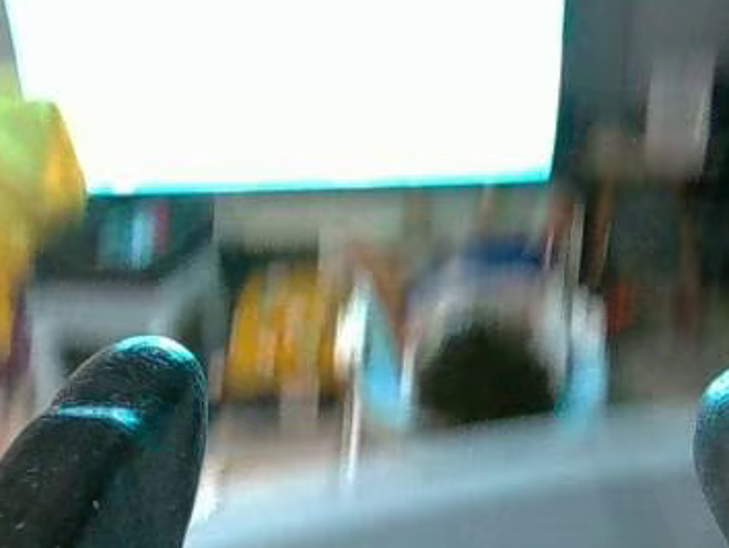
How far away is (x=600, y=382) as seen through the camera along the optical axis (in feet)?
3.693

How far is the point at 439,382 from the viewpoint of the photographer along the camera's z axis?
1025mm

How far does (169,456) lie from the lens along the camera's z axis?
3.19 inches

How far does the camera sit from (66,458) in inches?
2.83

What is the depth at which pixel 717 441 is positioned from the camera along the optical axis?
0.094m
